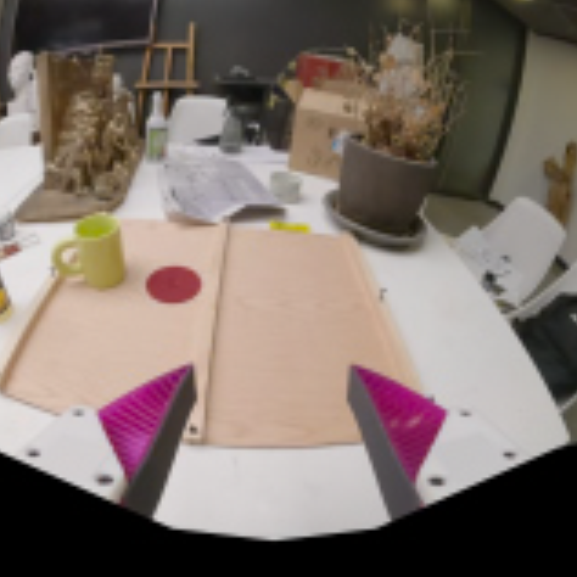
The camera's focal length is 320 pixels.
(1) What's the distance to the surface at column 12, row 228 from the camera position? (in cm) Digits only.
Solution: 48.8
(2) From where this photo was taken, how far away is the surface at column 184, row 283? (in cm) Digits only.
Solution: 49.5
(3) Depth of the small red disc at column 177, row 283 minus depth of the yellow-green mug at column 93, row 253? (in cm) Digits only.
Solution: 9.0
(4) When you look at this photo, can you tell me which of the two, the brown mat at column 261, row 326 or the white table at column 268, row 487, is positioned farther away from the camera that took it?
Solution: brown mat
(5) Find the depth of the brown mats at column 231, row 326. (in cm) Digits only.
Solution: 44.6
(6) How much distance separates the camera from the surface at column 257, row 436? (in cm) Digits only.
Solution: 32.6
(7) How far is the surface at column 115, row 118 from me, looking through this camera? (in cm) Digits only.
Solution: 64.2
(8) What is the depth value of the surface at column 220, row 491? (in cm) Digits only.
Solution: 26.9
